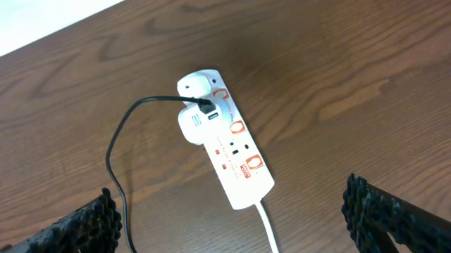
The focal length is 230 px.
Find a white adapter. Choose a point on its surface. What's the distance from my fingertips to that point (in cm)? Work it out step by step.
Where the fingertips would meet: at (222, 209), depth ≈ 9.5 cm
White adapter: at (213, 127), depth ≈ 29.2 cm
Ahead = object depth - fingertip depth = 29.2 - 9.5 = 19.7 cm
Right of the fingertips ≈ -1.2 cm
Down from the fingertips ≈ -3.2 cm
Straight-line distance = √(ahead² + right² + down²) = √(19.7² + (-1.2)² + (-3.2)²) = 20.0 cm
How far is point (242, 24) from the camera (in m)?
0.39
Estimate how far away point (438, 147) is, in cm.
31.5
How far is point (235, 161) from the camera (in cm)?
31.0
